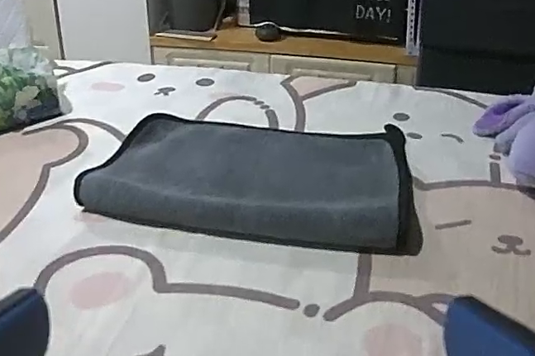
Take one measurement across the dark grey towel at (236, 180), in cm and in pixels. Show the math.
True size: about 30.8 cm
Opposite edges: (82, 173), (411, 190)
Size in the image = sqrt((411 - 82)^2 + (190 - 173)^2) = 329 px
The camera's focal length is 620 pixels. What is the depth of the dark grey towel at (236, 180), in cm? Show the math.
Depth = focal length * true size / size in the image = 620 * 30.8 / 329 = 58.0 cm
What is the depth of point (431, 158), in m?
0.63
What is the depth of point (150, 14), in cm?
246.0
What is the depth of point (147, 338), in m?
0.42
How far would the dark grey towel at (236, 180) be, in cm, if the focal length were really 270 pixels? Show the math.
Depth = focal length * true size / size in the image = 270 * 30.8 / 329 = 25.3 cm
